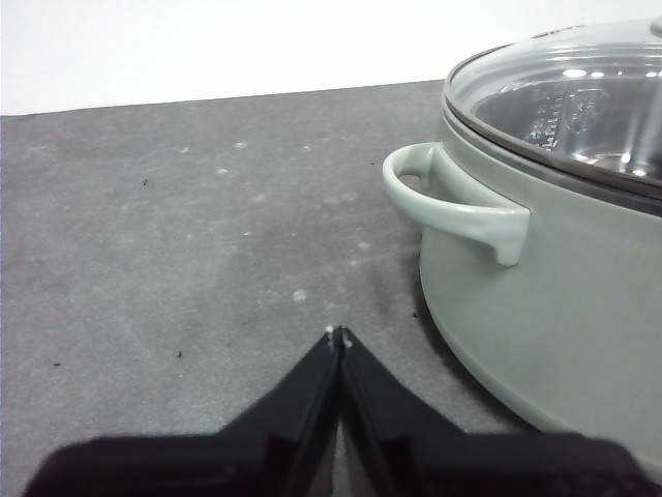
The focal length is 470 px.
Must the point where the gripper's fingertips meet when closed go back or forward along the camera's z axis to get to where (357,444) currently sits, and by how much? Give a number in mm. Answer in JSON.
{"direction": "back", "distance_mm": 38}

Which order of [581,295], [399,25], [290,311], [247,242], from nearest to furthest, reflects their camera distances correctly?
[581,295], [290,311], [247,242], [399,25]

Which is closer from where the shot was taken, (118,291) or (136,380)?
(136,380)

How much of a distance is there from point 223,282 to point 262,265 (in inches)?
1.22

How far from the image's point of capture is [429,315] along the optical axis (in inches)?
11.72

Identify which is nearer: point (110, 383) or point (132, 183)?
point (110, 383)

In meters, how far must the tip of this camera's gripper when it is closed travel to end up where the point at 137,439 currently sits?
0.079

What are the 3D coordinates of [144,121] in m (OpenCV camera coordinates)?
(-0.257, -0.168, 0.623)

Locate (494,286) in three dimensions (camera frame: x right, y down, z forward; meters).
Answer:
(0.064, 0.015, 0.193)

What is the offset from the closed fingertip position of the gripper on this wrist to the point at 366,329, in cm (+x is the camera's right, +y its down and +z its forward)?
(1.7, 2.3, 15.7)

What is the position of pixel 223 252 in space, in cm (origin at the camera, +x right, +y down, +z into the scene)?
(-9.0, 0.2, 36.6)

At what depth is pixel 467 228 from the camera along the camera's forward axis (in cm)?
17.2

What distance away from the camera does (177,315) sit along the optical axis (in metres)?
0.308

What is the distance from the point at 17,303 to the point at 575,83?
1.294 ft

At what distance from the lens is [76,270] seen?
1.159 ft

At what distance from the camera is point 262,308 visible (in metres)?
0.310

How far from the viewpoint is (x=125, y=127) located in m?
0.607

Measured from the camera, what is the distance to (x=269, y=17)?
65.9 cm

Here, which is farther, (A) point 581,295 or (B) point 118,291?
(B) point 118,291

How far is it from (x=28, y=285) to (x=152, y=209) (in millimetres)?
118

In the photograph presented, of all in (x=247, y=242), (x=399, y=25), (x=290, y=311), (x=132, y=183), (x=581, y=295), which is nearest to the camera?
(x=581, y=295)

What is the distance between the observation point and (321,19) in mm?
671

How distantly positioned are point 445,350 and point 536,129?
0.149m

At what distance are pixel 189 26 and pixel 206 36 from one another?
0.024 m

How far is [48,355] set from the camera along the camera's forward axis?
28.3 cm

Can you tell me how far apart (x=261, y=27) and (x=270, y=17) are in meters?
0.019

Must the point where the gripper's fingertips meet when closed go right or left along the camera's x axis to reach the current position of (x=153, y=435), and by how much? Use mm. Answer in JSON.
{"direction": "left", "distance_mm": 91}
